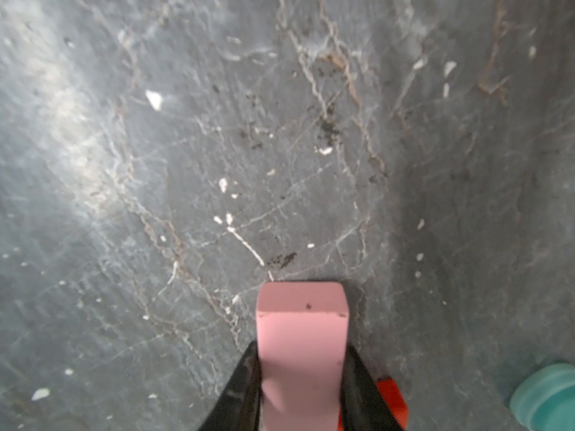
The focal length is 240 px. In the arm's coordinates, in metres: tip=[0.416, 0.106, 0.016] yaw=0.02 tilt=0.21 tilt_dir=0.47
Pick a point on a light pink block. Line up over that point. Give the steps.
Light pink block: pixel (303, 311)
Spot straight below the gripper: (305, 354)
Error right in the picture ≈ -0.002 m
Error up in the picture ≈ 0.028 m
Picture right, in the arm's axes = (cos(yaw), sin(yaw)) = (cos(0.02), sin(0.02)) = (1.000, 0.020)
Picture up, in the arm's axes = (-sin(yaw), cos(yaw)) = (-0.020, 1.000)
Move = error right · picture right + error up · picture up = -0.002 · (1.000, 0.020) + 0.028 · (-0.020, 1.000) = (-0.003, 0.028) m
Goal = tip + move = (0.416, 0.106) + (-0.003, 0.028) = (0.413, 0.134) m
Length of the move = √((-0.003)² + 0.028²) = 0.028 m
Lined up to begin with (within 0.02 m)? 0.028 ≥ 0.02, so no
